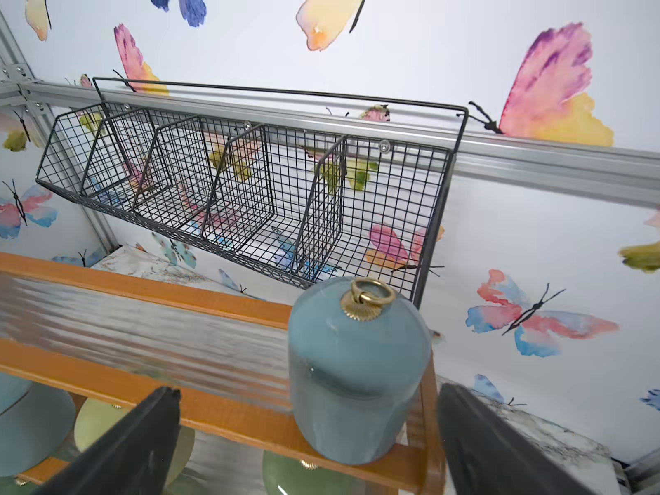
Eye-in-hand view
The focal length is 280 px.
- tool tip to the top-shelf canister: 4.4 centimeters
